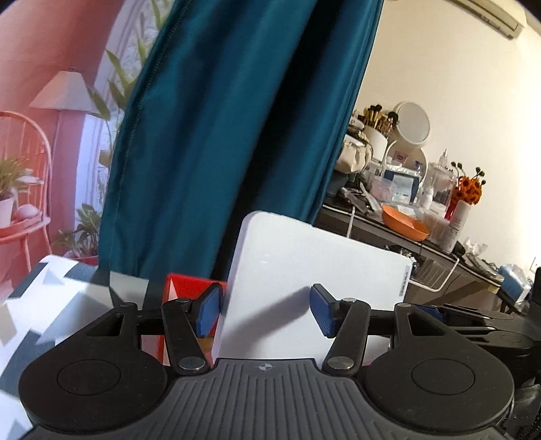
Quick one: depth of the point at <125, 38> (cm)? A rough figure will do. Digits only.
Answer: 57
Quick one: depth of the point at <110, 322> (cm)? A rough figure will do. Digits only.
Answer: 8
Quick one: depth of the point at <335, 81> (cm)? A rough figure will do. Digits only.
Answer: 40
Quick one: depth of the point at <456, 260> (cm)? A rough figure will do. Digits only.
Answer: 55
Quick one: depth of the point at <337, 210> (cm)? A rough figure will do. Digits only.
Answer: 61
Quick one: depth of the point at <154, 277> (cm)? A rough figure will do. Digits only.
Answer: 51
